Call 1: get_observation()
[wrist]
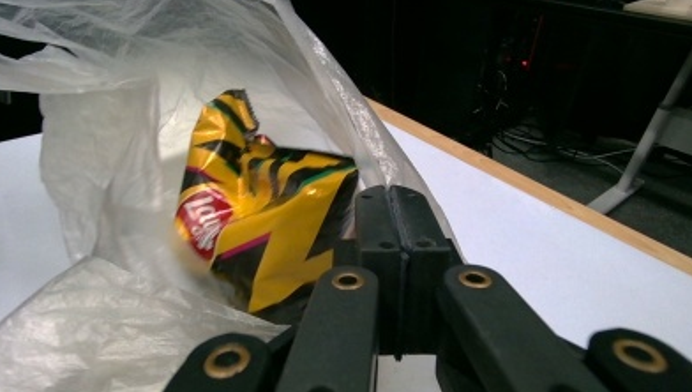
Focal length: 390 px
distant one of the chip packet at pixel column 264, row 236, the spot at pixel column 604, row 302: The spot at pixel column 604, row 302.
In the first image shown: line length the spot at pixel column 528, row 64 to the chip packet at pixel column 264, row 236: 2105 millimetres.
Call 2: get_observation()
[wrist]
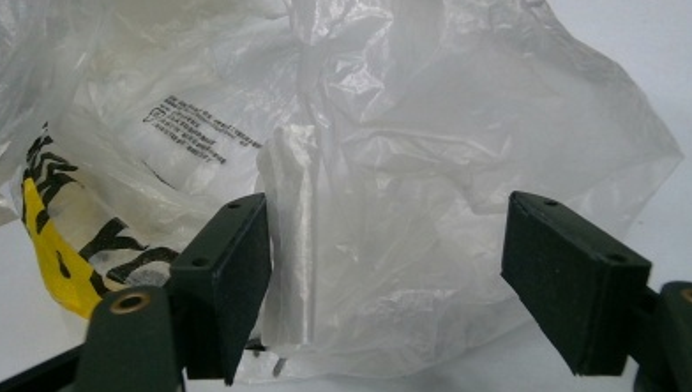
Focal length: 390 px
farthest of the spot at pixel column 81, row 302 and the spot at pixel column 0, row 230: The spot at pixel column 0, row 230.
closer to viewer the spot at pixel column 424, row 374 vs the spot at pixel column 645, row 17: The spot at pixel column 424, row 374.
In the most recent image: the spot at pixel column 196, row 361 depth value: 69 millimetres.
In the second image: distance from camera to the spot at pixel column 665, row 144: 165 millimetres.
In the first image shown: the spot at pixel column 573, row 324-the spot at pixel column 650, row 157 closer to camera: The spot at pixel column 573, row 324.
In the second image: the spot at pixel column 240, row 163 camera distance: 217 millimetres.
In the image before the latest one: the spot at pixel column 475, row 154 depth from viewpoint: 542 millimetres.
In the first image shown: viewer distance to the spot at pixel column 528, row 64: 1888 millimetres.
